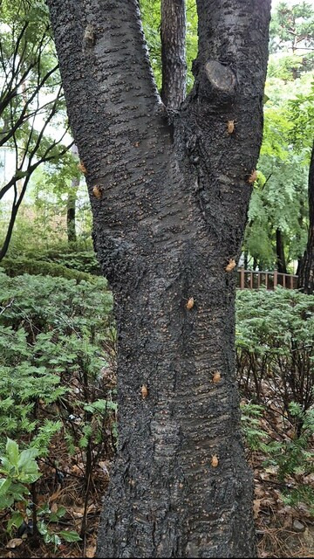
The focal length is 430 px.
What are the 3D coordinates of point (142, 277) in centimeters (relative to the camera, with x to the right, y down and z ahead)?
(-5, -1, 142)

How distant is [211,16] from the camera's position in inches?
59.7

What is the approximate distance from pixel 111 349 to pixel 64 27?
8.24 ft

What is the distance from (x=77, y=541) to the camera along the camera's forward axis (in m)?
1.67

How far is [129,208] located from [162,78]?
361 cm

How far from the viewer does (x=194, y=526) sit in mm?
1301

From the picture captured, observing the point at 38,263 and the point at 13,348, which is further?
the point at 38,263

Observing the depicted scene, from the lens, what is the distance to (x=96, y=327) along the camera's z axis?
3664 mm

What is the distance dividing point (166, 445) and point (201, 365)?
272 millimetres

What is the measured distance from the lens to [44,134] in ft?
30.1

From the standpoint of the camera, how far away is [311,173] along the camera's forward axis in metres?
6.01

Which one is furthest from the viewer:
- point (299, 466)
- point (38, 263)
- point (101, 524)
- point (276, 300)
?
point (38, 263)

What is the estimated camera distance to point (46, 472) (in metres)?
2.19

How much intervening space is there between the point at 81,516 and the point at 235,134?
5.58 ft

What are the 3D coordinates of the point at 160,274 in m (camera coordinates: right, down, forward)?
(0.01, -0.02, 1.40)

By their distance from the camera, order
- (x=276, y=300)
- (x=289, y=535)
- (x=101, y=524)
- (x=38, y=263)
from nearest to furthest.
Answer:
(x=101, y=524) → (x=289, y=535) → (x=276, y=300) → (x=38, y=263)

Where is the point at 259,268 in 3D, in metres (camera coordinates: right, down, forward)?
(4.57, -0.49, 19.31)

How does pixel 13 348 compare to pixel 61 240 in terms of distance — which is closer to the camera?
pixel 13 348

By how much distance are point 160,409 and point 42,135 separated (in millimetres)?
8236

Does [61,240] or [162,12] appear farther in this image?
[61,240]

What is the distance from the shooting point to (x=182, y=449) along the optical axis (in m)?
1.34

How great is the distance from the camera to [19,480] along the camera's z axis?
1.51m

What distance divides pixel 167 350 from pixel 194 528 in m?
0.53
